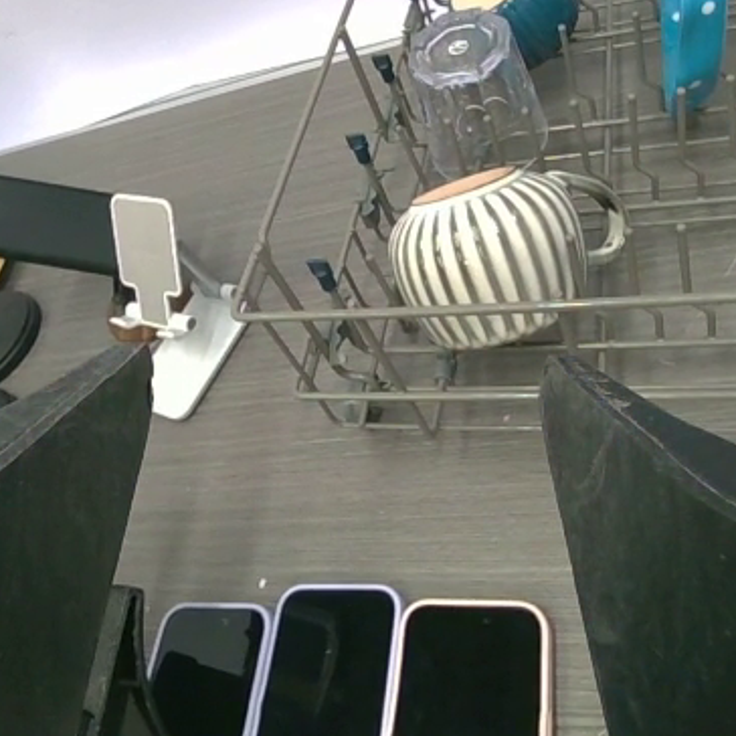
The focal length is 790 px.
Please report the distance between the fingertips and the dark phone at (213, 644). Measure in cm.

35.1cm

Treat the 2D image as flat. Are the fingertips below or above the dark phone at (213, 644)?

above

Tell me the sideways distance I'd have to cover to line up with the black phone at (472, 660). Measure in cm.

right: 5.8cm

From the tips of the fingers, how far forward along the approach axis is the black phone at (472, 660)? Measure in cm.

2.1cm

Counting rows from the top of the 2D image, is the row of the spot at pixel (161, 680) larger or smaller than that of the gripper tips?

larger

